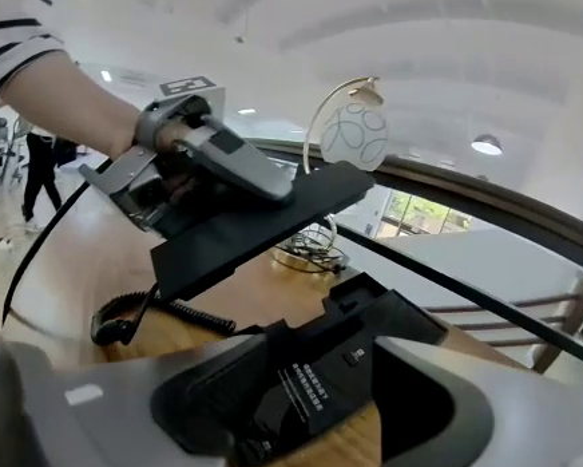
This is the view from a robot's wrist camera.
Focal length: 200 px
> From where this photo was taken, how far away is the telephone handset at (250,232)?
0.144 metres.
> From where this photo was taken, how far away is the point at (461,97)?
2.865 metres.
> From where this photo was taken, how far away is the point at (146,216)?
0.169 metres.
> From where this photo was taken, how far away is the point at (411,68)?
3.033 metres.
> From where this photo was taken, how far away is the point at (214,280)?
0.131 metres.
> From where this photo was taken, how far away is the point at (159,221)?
0.174 metres.
